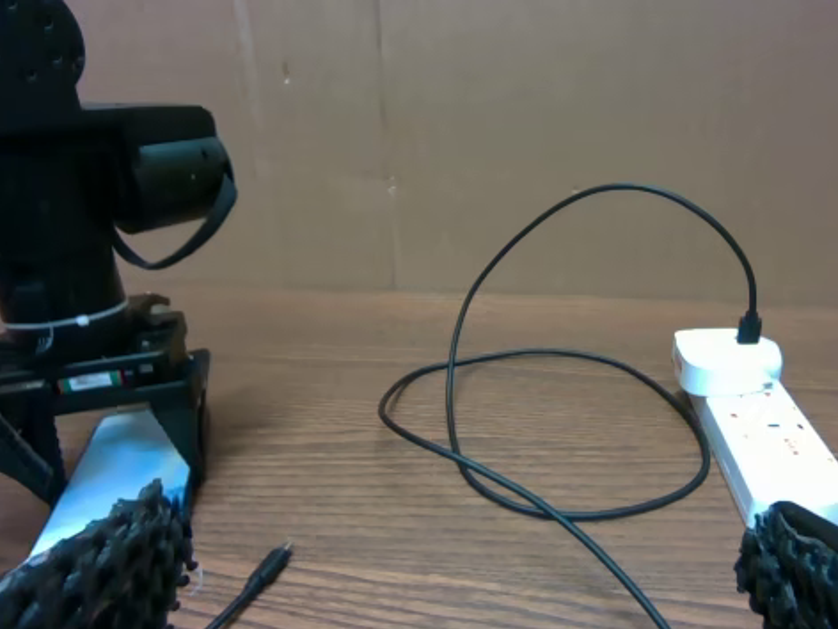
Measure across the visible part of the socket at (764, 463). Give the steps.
Actual size: about 6.5 cm
Opposite edges: (727, 480), (821, 438)
Apparent size = sqrt((821 - 727)^2 + (480 - 438)^2) = 103 px
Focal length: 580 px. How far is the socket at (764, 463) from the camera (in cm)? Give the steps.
Distance from the camera = focal length * actual size / apparent size = 580 * 6.5 / 103 = 36.6 cm
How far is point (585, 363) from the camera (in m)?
0.495
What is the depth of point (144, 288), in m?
0.676
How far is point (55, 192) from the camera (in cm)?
27.1
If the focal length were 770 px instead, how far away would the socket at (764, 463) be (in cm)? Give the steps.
Distance from the camera = focal length * actual size / apparent size = 770 * 6.5 / 103 = 48.6 cm
